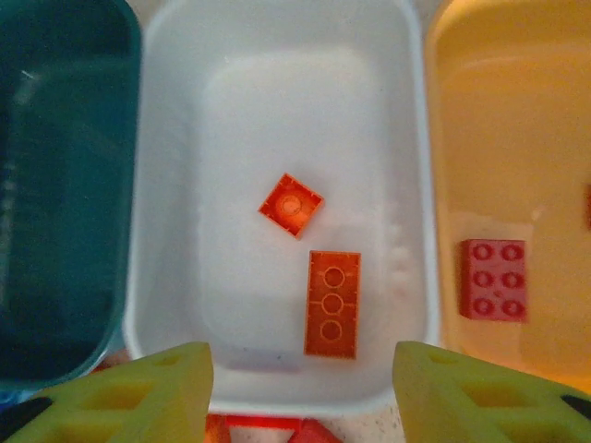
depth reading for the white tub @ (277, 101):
26.4 cm
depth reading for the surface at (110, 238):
26.4 cm
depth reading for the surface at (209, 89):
26.9 cm
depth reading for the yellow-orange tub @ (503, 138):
23.8 cm
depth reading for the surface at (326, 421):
23.4 cm
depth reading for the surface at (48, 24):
24.8 cm
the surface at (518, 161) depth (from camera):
23.5 cm
